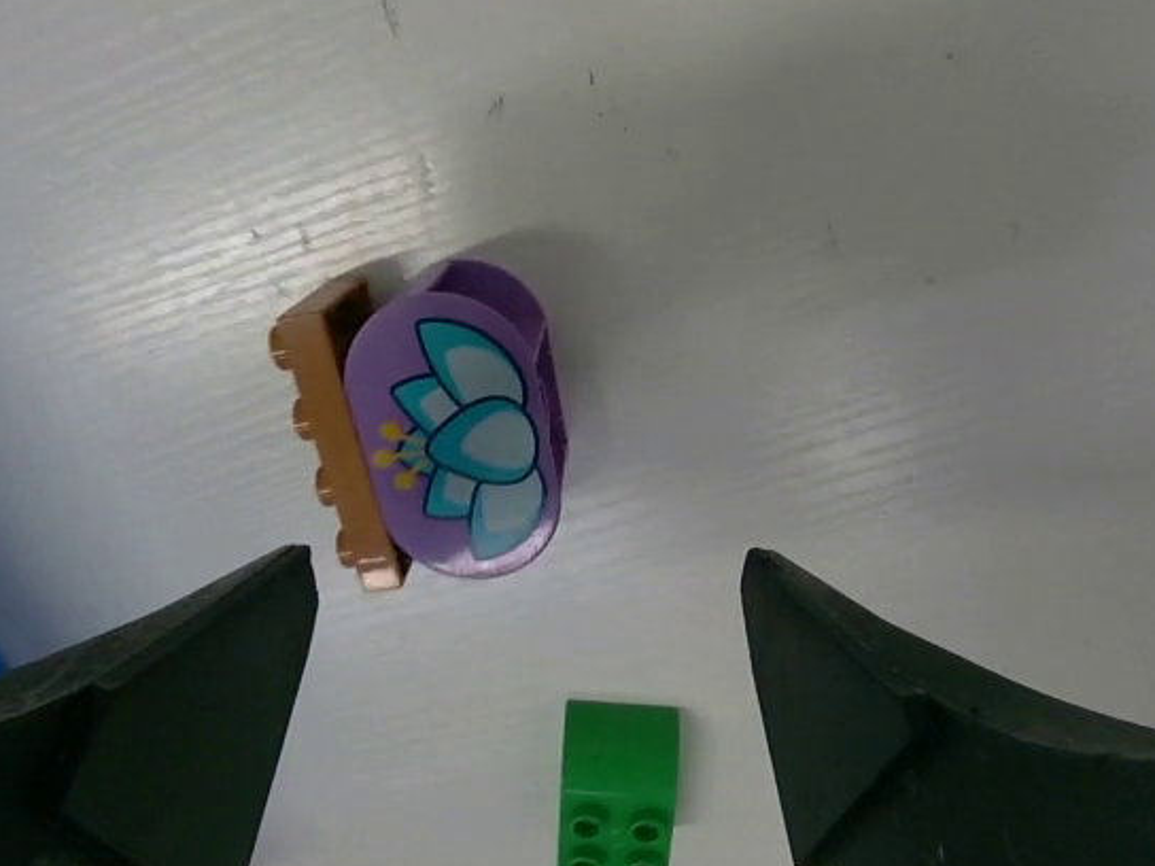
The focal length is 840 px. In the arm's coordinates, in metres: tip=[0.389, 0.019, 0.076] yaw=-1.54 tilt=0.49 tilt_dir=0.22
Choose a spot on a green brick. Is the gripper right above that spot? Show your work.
Green brick: pixel (623, 792)
Where the gripper would land: (542, 508)
Gap right in the picture ≈ 0.019 m
Gap up in the picture ≈ -0.092 m
Picture right, in the arm's axes = (cos(yaw), sin(yaw)) = (cos(-1.54), sin(-1.54)) = (0.031, -1.000)
Picture up, in the arm's axes = (-sin(yaw), cos(yaw)) = (1.000, 0.031)
Move = gap right × picture right + gap up × picture up = 0.019 × (0.031, -1.000) + (-0.092) × (1.000, 0.031) = (-0.091, -0.022) m
Target = tip + move = (0.389, 0.019) + (-0.091, -0.022) = (0.298, -0.003) m
Length of the move = √((-0.091)² + (-0.022)²) = 0.094 m
Lined up (within 0.02 m)? 0.094 ≥ 0.02, so no
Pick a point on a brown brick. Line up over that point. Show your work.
Brown brick: pixel (338, 436)
Where the gripper would land: (542, 508)
Gap right in the picture ≈ -0.042 m
Gap up in the picture ≈ 0.015 m
Picture right, in the arm's axes = (cos(yaw), sin(yaw)) = (cos(-1.54), sin(-1.54)) = (0.031, -1.000)
Picture up, in the arm's axes = (-sin(yaw), cos(yaw)) = (1.000, 0.031)
Move = gap right × picture right + gap up × picture up = -0.042 × (0.031, -1.000) + 0.015 × (1.000, 0.031) = (0.014, 0.042) m
Target = tip + move = (0.389, 0.019) + (0.014, 0.042) = (0.403, 0.061) m
Length of the move = √(0.014² + 0.042²) = 0.044 m
Lined up before the move (within 0.02 m)? 0.044 ≥ 0.02, so no
